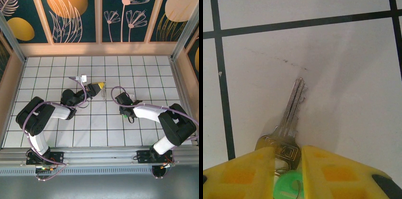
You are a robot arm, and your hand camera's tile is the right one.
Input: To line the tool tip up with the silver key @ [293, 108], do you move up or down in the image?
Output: Up.
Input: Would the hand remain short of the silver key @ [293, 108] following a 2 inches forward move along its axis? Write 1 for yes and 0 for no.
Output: 0
